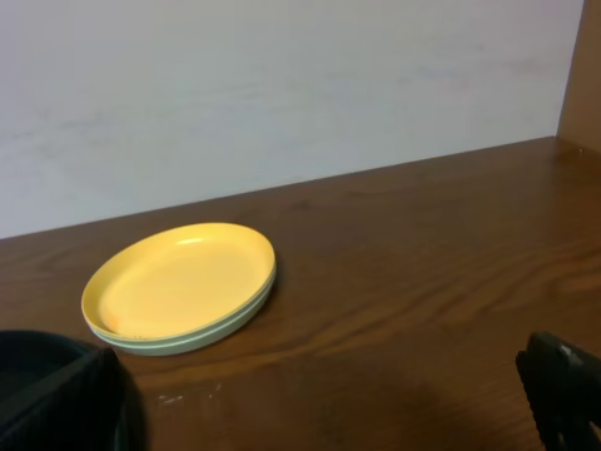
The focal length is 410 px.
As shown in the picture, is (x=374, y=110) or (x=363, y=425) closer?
(x=363, y=425)

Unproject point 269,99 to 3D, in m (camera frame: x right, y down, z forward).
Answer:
(-0.043, -0.175, 0.566)

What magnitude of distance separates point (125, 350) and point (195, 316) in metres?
0.064

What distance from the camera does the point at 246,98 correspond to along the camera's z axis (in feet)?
1.834

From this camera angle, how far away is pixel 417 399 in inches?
11.03

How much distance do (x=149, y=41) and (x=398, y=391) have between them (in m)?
0.483

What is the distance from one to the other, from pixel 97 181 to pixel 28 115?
4.40 inches

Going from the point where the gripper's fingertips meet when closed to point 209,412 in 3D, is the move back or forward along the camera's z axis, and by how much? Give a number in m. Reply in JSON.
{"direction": "forward", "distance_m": 0.197}

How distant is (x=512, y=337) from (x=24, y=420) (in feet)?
1.087

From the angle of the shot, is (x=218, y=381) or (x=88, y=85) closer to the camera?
(x=218, y=381)

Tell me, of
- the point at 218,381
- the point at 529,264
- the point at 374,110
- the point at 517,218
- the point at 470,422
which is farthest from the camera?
the point at 374,110

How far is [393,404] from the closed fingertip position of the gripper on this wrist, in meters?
0.213

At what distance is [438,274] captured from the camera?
39.4 centimetres

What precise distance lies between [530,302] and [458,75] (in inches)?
15.42

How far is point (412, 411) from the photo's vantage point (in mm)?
272

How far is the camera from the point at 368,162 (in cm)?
64.1

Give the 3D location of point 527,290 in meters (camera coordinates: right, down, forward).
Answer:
(0.206, 0.058, 0.361)

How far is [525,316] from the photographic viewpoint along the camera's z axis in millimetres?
334

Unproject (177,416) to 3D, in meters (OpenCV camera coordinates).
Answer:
(-0.088, 0.137, 0.292)

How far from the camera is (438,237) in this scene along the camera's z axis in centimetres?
45.2

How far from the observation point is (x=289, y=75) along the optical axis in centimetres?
55.7

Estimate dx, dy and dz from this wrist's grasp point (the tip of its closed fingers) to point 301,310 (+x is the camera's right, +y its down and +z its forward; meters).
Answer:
(-0.001, 0.043, 0.280)

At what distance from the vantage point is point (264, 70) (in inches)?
21.53

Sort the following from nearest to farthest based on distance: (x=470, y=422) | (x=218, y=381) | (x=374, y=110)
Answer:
(x=470, y=422) < (x=218, y=381) < (x=374, y=110)

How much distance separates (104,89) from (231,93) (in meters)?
0.159

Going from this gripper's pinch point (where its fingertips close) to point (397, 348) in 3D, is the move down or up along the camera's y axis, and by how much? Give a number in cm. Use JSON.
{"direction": "down", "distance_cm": 6.3}

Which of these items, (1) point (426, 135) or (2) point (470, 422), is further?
(1) point (426, 135)
